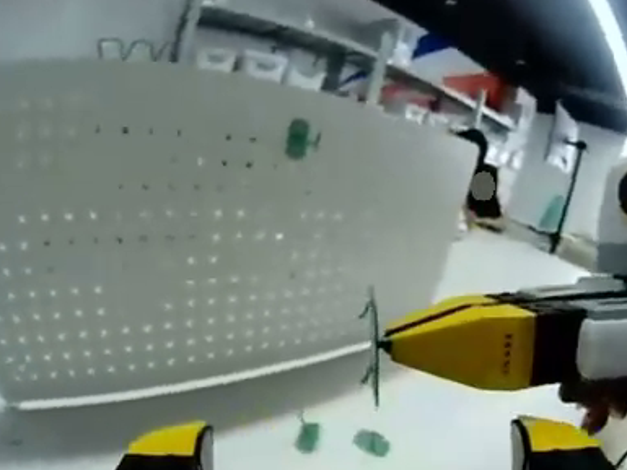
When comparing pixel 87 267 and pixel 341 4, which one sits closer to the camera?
pixel 87 267

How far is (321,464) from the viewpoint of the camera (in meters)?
0.324

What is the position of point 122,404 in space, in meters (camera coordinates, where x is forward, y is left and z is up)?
(0.344, 0.243, -0.199)

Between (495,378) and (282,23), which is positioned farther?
(282,23)

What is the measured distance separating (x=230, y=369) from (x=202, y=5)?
7.172 feet

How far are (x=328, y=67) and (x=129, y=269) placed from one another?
306.0cm

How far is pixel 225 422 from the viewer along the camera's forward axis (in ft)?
1.186

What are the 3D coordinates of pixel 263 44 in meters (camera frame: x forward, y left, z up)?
(2.526, 0.454, 1.562)

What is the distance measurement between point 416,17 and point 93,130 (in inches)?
149.59

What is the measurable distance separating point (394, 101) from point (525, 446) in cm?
365.3

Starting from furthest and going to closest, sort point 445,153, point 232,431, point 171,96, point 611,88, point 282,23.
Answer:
point 611,88 → point 282,23 → point 445,153 → point 232,431 → point 171,96

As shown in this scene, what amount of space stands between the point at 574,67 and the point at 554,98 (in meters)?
1.075

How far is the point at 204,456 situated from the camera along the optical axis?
0.088 m

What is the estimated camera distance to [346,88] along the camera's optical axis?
3.059 meters

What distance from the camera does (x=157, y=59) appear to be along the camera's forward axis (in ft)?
7.344

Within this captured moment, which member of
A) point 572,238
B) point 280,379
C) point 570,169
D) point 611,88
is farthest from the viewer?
point 611,88

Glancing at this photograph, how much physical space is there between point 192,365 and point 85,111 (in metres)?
0.312

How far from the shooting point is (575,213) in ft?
13.016

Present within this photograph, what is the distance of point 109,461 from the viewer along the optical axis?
0.262 meters

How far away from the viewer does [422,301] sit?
2.005 feet

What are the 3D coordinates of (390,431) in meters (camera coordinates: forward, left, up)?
(0.384, -0.093, -0.252)

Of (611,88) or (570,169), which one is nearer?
(570,169)

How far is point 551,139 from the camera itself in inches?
63.59
